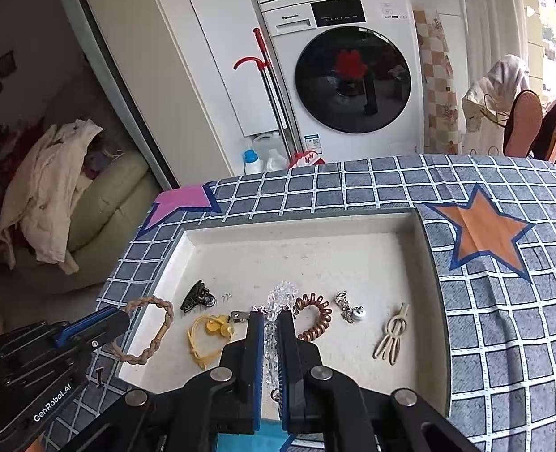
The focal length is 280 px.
How far is the spot at pixel (94, 227) from me, looking through this camera? Roughly is fine. -> 857 millimetres
Tell me the distance from the viewpoint to the white tray near (418, 259). Roughly is fine. -> 248 millimetres
Estimate how far from the lens the silver charm near (349, 308) is. Roughly is fine. -> 236 millimetres
